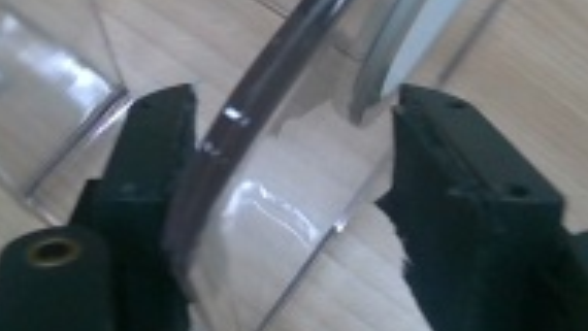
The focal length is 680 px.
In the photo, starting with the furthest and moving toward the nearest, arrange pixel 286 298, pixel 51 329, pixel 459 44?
1. pixel 459 44
2. pixel 286 298
3. pixel 51 329

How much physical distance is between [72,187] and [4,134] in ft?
0.098

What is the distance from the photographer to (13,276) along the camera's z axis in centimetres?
6.5

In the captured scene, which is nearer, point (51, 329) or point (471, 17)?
point (51, 329)

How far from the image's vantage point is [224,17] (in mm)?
224

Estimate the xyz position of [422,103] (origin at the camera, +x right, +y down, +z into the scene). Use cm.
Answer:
(1.8, -0.9, 9.8)

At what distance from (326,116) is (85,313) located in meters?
0.154

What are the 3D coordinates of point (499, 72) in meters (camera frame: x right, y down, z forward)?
(0.065, -0.030, 0.219)

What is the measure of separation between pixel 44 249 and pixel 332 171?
14.1cm

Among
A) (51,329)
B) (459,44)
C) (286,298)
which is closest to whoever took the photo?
(51,329)

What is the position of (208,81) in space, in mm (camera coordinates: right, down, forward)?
(-28, -27, 215)

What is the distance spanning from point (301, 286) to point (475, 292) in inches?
4.70

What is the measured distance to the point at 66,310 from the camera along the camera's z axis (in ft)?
0.200

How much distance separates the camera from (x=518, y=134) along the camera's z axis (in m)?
0.211

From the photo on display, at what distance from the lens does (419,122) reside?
94mm

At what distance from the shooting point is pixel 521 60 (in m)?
0.221

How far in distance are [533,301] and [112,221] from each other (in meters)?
0.047

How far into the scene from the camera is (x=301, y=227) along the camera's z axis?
0.199 m

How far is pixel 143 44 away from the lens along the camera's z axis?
0.720ft

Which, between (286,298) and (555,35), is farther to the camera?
(555,35)

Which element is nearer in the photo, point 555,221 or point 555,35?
point 555,221

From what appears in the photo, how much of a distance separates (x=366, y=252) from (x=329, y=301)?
0.018 meters

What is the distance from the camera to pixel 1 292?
63mm
